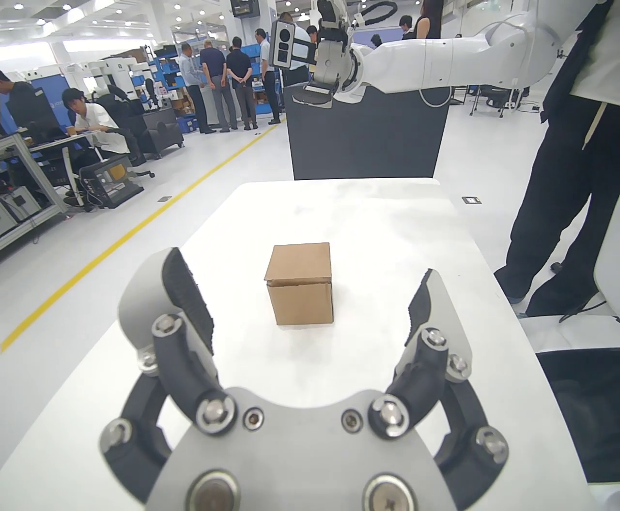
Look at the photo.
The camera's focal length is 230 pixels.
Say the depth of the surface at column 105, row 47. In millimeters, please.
4997
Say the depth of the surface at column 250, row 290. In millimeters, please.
391
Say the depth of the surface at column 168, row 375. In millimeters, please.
65
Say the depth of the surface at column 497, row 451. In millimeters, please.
61
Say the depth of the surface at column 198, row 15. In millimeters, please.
5283
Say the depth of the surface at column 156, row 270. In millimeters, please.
82
